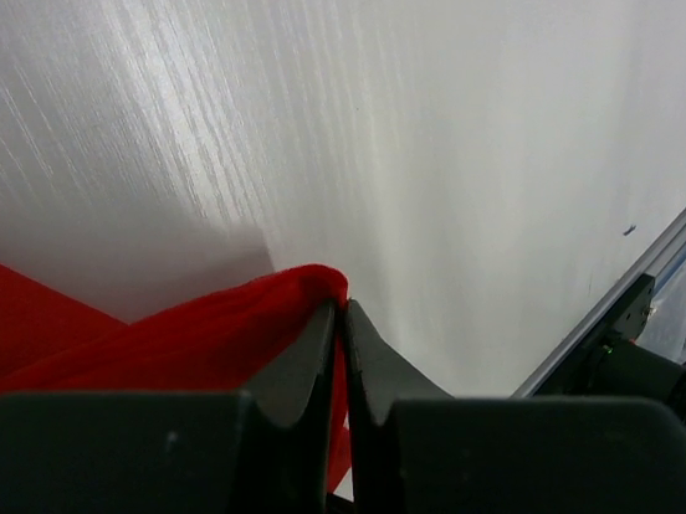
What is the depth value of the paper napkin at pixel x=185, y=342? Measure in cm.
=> 12.7
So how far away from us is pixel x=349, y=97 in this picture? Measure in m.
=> 0.155
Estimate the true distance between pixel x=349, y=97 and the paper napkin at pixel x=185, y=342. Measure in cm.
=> 8.9
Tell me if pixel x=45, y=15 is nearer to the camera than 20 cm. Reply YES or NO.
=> YES.
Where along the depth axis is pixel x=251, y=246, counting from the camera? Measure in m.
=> 0.151
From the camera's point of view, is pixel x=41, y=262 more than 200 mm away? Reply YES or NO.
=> NO.
